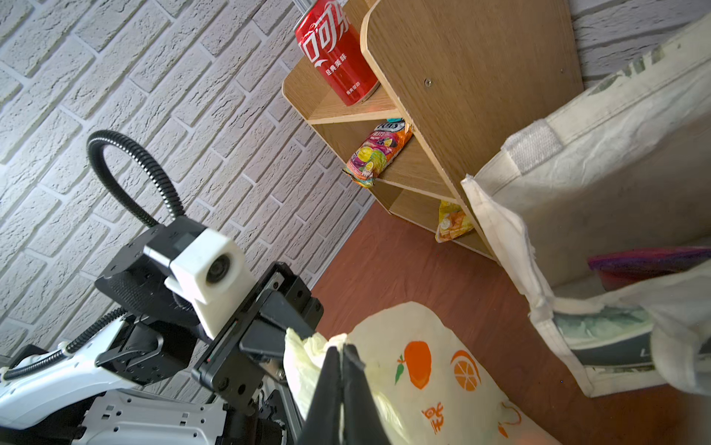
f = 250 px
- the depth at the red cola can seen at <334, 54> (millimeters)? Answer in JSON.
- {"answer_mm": 299}
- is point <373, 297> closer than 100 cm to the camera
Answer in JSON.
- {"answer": true}
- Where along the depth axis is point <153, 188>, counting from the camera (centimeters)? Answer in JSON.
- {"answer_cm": 57.8}
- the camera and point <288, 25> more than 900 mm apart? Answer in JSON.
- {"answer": false}
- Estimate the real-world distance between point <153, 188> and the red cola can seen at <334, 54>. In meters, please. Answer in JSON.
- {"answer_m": 0.522}
